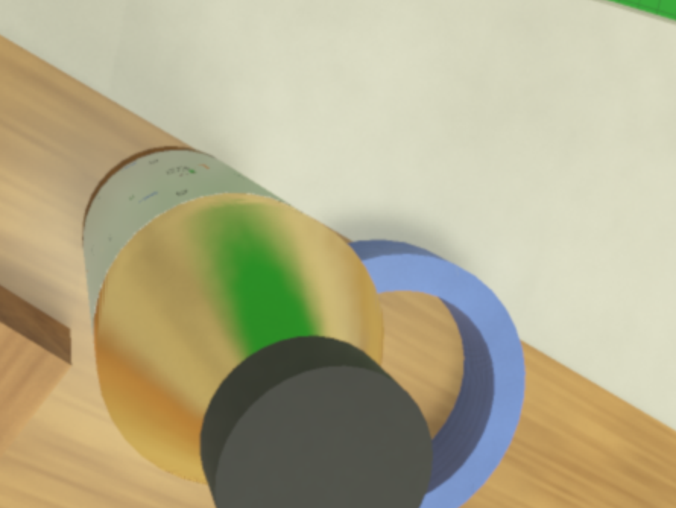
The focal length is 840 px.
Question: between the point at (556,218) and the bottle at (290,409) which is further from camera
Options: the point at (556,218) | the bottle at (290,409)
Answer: the point at (556,218)

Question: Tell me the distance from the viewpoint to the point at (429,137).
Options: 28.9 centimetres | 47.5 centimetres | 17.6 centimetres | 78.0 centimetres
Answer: 28.9 centimetres

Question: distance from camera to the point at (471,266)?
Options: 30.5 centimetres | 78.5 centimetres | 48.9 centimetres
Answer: 30.5 centimetres

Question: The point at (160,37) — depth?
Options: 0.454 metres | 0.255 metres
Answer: 0.255 metres

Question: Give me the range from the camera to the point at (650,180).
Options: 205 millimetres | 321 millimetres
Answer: 321 millimetres

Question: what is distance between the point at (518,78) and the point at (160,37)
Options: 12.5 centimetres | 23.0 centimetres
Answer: 12.5 centimetres

